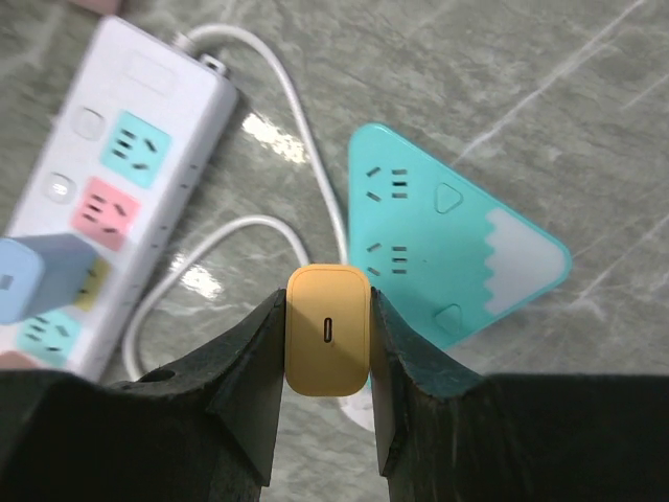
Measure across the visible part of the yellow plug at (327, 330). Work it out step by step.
Actual size: about 4.2 cm
Edge pixels: (326, 396), (328, 265)
Size in the image = sqrt((328 - 326)^2 + (396 - 265)^2) = 131 px
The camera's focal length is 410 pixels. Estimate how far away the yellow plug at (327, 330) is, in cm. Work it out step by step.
Depth = focal length * actual size / size in the image = 410 * 4.2 / 131 = 13.1 cm
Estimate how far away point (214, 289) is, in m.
0.27
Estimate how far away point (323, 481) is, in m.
0.28
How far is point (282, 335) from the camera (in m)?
0.13
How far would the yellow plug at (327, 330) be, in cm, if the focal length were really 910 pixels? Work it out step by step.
Depth = focal length * actual size / size in the image = 910 * 4.2 / 131 = 29.2 cm
